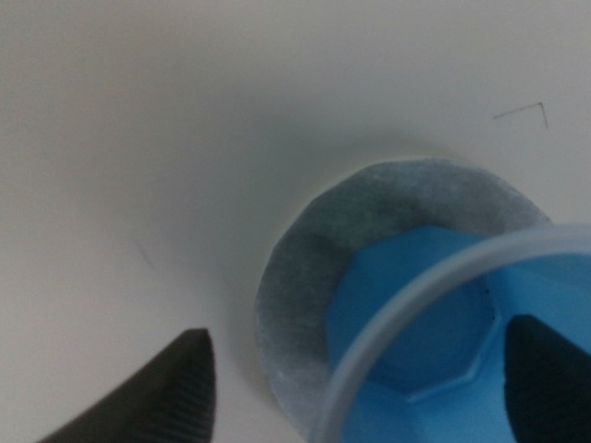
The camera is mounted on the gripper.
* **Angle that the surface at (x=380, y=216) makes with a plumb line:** 88 deg
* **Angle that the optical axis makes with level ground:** 82 deg
